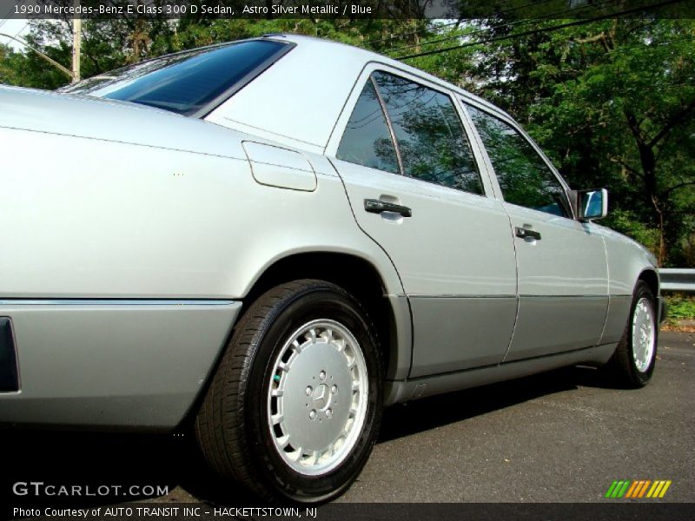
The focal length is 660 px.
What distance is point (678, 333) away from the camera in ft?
28.7

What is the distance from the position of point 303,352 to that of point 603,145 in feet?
52.1

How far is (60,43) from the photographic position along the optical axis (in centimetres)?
2814

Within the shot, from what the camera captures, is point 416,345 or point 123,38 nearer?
point 416,345

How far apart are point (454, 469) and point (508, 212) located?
4.33ft

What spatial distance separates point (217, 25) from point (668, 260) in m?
17.0

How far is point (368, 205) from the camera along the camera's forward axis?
2.46 meters

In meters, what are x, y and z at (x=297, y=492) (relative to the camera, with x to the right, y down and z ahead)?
(-0.16, 0.76, 2.15)

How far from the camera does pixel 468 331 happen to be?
2.95m

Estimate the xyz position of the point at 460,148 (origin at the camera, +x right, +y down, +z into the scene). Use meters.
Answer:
(0.57, -0.56, 3.33)

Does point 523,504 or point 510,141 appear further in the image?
point 510,141

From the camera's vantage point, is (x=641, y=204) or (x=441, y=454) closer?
(x=441, y=454)

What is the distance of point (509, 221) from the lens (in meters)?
3.33

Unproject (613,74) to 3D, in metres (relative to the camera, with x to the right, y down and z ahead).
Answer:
(5.69, -3.98, 14.11)

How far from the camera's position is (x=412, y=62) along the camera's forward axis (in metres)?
19.5

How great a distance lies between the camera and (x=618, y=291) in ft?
14.4

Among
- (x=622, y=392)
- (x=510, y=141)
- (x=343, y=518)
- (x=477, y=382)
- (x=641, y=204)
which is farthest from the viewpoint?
(x=641, y=204)

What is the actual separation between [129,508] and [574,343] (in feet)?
8.98

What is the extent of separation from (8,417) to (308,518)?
1.00 meters

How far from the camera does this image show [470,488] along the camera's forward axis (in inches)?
102

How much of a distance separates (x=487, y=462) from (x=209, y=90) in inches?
77.0

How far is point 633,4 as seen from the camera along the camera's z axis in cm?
1566

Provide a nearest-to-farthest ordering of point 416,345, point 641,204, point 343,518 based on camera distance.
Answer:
point 343,518 → point 416,345 → point 641,204
